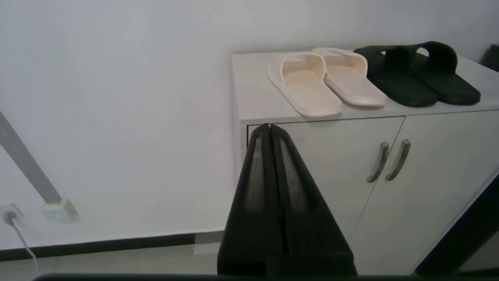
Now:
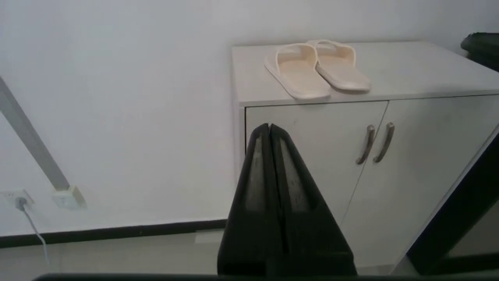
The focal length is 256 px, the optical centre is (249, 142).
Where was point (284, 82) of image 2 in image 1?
[290, 96]
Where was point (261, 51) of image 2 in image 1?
[263, 59]
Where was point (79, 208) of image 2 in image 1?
[71, 221]
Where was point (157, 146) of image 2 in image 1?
[152, 157]
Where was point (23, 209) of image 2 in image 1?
[11, 223]
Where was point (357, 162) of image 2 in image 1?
[368, 180]
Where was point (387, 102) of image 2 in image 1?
[404, 118]
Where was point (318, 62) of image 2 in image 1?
[326, 73]
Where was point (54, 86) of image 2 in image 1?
[42, 96]
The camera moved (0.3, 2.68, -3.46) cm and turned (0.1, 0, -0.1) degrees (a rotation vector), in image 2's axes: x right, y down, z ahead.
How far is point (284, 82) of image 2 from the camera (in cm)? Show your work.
Same point in image 1: (290, 96)
Lens distortion: small
With the camera's turn undone = (290, 96) rotated by (-0.1, 0, 0.1) degrees = (290, 97)
Shift in y = 97 - 82 = 15 px
Pixels from centre = 97 - 142 = -45 px
Depth = (focal length × move down - pixels from centre × move ahead) / shift = (256 × 2.68 - (-45) × (-3.46)) / 15 = (686.08 - 155.7) / 15 = 530.38 / 15 = 35.4 cm
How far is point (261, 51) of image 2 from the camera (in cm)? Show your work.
Same point in image 1: (263, 59)
Lens distortion: small
With the camera's turn undone = (263, 59) rotated by (-0.1, 0, 0.1) degrees = (263, 60)
Shift in y = 60 - 51 = 9 px, too small to triangulate
Depth by eye ≈ 48.1 cm
